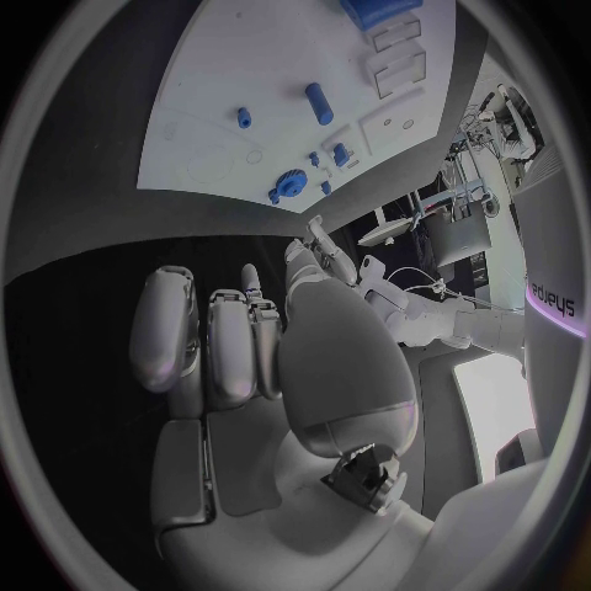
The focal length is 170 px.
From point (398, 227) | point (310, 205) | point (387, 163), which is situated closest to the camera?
point (387, 163)

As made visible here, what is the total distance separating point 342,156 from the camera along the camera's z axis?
21.3cm

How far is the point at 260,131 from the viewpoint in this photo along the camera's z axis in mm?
150

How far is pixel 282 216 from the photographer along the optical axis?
0.44 metres

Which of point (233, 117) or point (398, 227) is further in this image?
point (398, 227)

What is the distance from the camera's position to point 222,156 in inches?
6.88

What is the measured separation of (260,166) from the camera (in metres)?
0.22

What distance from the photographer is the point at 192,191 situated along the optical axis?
205 millimetres

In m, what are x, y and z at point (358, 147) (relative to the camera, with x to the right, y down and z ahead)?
(0.118, -0.208, 0.232)

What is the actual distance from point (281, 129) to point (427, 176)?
1.974ft

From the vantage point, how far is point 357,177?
1.176 feet

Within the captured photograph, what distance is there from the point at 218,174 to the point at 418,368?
2564 mm

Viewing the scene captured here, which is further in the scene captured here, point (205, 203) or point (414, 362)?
point (414, 362)

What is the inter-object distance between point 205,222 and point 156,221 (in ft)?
0.33

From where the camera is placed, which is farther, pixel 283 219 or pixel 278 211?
pixel 283 219

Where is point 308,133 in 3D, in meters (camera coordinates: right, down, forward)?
(0.024, -0.180, 0.188)

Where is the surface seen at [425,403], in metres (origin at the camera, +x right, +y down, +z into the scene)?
(1.492, 0.967, 1.336)

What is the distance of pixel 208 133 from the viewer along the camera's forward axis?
135 mm

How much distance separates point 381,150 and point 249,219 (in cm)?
31.9

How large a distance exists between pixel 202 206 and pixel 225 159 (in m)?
0.10

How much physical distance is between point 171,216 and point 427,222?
6.370 ft

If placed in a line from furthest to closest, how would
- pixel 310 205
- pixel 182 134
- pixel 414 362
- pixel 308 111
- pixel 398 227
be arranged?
1. pixel 414 362
2. pixel 398 227
3. pixel 310 205
4. pixel 308 111
5. pixel 182 134

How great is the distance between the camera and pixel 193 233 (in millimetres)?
318
